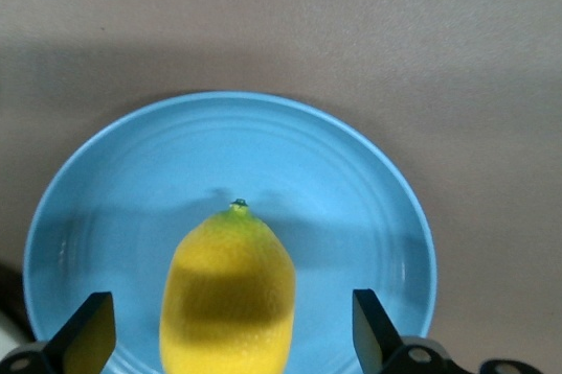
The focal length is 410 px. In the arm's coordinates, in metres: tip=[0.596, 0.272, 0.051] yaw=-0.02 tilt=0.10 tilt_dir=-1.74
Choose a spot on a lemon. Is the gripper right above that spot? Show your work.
Lemon: pixel (229, 299)
Where the gripper would land: (234, 296)
Error right in the image ≈ -0.001 m
Error up in the image ≈ 0.005 m
Image right, in the arm's axes = (cos(yaw), sin(yaw)) = (cos(-0.02), sin(-0.02)) = (1.000, -0.020)
Image up, in the arm's axes = (-sin(yaw), cos(yaw)) = (0.020, 1.000)
Move = error right * image right + error up * image up = -0.001 * (1.000, -0.020) + 0.005 * (0.020, 1.000) = (-0.001, 0.005) m
New position = tip + move = (0.596, 0.272) + (-0.001, 0.005) = (0.595, 0.277) m
Length of the move = sqrt((-0.001)^2 + 0.005^2) = 0.005 m
Lined up (within 0.02 m)? 0.005 < 0.02, so yes
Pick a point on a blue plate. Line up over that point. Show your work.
Blue plate: pixel (169, 165)
Where the gripper would land: (234, 296)
Error right in the image ≈ -0.033 m
Error up in the image ≈ 0.045 m
Image right, in the arm's axes = (cos(yaw), sin(yaw)) = (cos(-0.02), sin(-0.02)) = (1.000, -0.020)
Image up, in the arm's axes = (-sin(yaw), cos(yaw)) = (0.020, 1.000)
Move = error right * image right + error up * image up = -0.033 * (1.000, -0.020) + 0.045 * (0.020, 1.000) = (-0.032, 0.046) m
New position = tip + move = (0.596, 0.272) + (-0.032, 0.046) = (0.564, 0.318) m
Length of the move = sqrt((-0.032)^2 + 0.046^2) = 0.056 m
Lined up before moving (within 0.02 m)? 0.056 >= 0.02, so no
